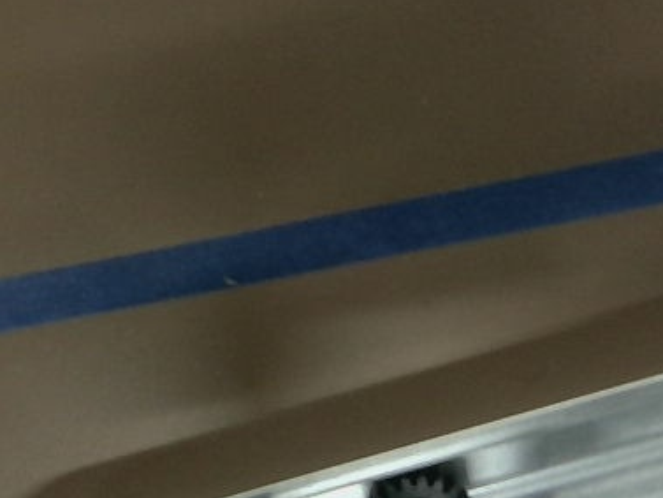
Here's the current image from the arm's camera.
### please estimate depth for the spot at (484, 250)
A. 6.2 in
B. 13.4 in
A.

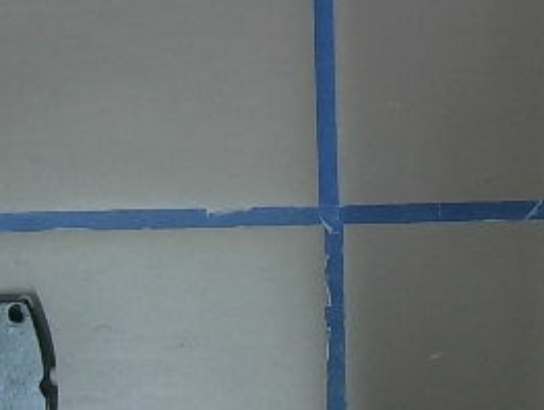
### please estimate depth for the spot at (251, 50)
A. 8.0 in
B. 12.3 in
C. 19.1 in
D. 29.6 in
C.

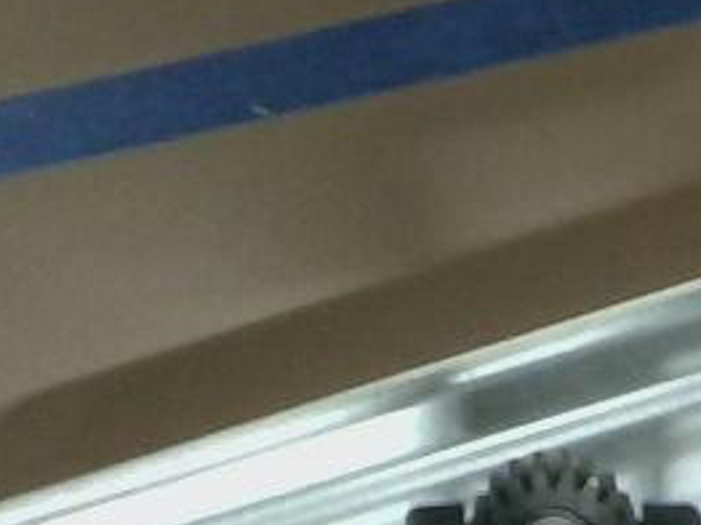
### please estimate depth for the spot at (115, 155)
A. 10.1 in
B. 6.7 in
B.

